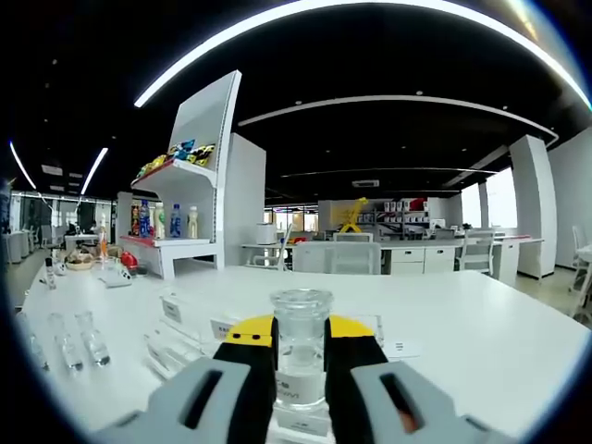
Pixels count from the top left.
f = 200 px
[INFO] the spot at (173, 278) depth (from camera) (cm): 69.2
[INFO] the spot at (279, 302) z distance from camera (cm): 10.8
[INFO] lens-to-spot at (145, 304) distance (cm): 38.7
[INFO] depth excess of the spot at (389, 255) over the spot at (202, 179) (cm): 113.4
[INFO] viewer distance to the spot at (189, 91) (cm): 188.8
[INFO] depth at the spot at (165, 181) (cm): 91.1
[INFO] straight-line distance the spot at (173, 278) to the spot at (189, 91) (cm): 259.3
